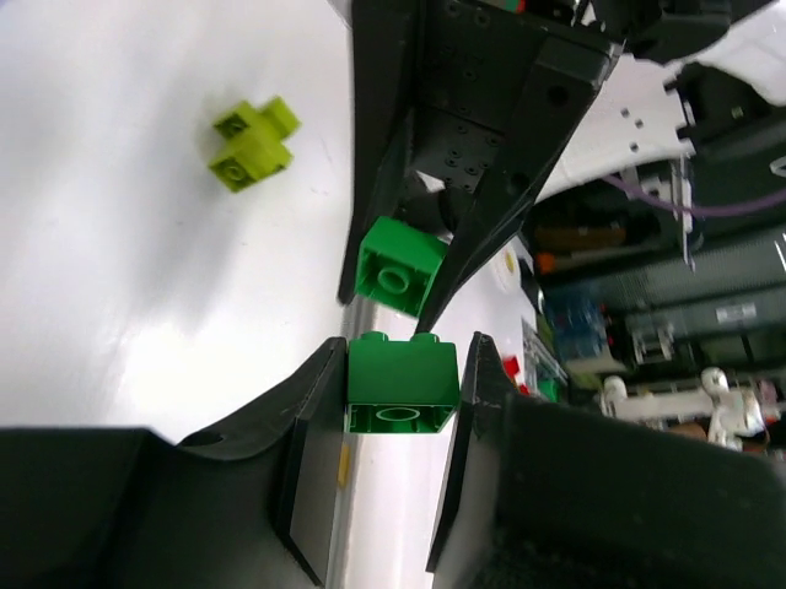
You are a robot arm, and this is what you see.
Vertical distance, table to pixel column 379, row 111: 22.4 centimetres
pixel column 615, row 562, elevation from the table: 29.3 centimetres
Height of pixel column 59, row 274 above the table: 0.0 centimetres
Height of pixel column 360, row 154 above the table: 20.9 centimetres
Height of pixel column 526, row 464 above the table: 28.8 centimetres
